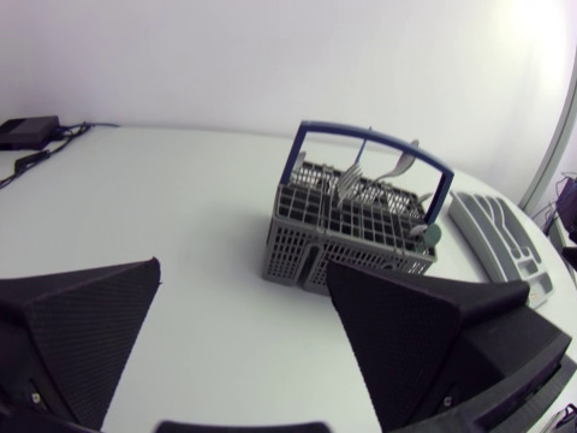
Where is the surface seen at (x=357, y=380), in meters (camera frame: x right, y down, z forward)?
(0.095, 0.206, 0.292)

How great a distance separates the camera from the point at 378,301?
0.075 m

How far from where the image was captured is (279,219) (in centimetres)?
30.7

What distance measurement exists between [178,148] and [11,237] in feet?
1.424

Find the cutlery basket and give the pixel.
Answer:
(350, 235)

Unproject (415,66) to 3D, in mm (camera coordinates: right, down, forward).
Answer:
(387, -415, 643)

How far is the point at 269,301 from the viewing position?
0.359 m

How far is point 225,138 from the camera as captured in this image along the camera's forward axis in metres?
0.676

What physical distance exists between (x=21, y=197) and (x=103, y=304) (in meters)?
0.581

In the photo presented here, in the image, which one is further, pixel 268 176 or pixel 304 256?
pixel 268 176

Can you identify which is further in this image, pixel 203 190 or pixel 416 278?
pixel 203 190

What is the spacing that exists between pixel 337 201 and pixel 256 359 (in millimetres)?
219

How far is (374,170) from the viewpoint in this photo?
2.309ft

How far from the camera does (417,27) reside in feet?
1.837

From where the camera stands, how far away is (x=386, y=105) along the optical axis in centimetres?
71.8

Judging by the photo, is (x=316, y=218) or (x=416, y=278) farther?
(x=316, y=218)

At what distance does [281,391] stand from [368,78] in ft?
2.386

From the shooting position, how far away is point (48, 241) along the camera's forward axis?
0.319 metres
